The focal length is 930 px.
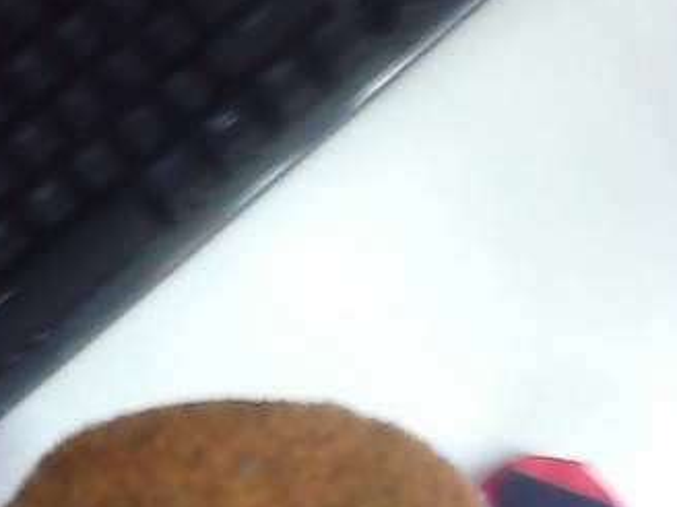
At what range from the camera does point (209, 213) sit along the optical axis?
299 mm

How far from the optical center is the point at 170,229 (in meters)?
0.296

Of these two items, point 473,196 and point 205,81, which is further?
point 473,196

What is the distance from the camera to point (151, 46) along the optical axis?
0.301m

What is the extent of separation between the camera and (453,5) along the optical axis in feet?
1.037

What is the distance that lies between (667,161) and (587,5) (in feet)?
0.221

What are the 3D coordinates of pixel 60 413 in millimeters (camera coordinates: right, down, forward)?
(-92, 53, 306)

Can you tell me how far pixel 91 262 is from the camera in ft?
0.945

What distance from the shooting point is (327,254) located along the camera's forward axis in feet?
1.066

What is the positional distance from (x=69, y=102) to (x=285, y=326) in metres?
0.101

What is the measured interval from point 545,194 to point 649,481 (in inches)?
4.06

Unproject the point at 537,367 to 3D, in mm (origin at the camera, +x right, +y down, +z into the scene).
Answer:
(67, 39, 315)

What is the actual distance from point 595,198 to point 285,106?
115 mm

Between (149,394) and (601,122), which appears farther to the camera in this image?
(601,122)

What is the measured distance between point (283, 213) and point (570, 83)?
4.56 inches

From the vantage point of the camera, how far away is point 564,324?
1.049 feet

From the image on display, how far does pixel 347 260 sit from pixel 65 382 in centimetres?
10.4

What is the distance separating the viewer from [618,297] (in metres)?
0.323

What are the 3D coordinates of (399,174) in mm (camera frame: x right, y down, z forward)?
(22, -28, 334)

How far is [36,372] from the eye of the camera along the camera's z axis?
0.963 ft
